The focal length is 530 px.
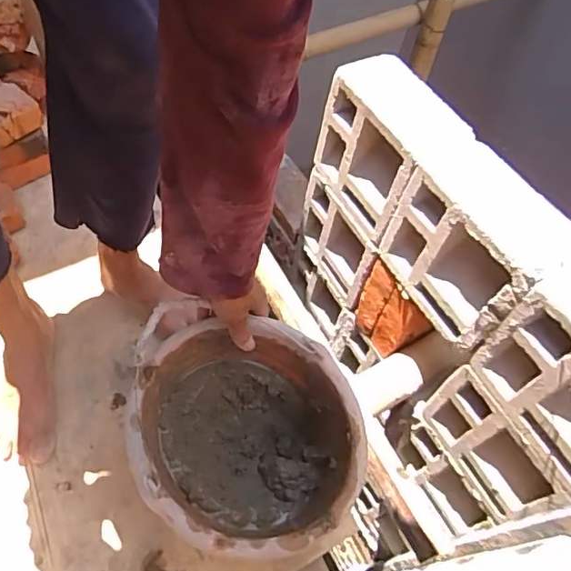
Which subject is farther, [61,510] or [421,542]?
[421,542]

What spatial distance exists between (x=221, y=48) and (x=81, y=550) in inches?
23.86

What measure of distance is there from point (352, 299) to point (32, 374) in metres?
0.559

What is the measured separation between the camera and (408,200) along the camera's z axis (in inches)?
28.86

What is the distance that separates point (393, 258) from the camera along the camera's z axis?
816 mm

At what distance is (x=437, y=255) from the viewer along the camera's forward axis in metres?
0.726

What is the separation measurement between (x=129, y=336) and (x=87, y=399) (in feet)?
0.357

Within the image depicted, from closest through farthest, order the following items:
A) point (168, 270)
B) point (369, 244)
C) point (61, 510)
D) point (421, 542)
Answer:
point (168, 270) → point (61, 510) → point (421, 542) → point (369, 244)

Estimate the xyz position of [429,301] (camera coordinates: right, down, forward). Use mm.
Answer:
(190, 18, 775)

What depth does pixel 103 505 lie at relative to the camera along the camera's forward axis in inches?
26.27

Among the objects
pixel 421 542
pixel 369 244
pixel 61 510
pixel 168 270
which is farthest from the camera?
pixel 369 244

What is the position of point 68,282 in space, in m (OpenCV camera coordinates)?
(-0.671, -0.013, 1.532)

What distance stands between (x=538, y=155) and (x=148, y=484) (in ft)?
4.996

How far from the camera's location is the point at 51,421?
0.698 meters

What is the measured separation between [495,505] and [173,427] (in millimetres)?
503

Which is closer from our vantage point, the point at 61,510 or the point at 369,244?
the point at 61,510

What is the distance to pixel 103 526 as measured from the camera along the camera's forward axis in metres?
0.652

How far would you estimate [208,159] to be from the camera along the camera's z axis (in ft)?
1.308

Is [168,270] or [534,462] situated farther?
[534,462]

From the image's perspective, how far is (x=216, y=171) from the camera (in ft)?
1.334

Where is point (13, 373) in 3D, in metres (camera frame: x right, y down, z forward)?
(-0.376, 0.118, 0.684)

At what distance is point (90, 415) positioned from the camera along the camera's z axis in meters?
0.731

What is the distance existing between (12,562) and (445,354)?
66.5 centimetres
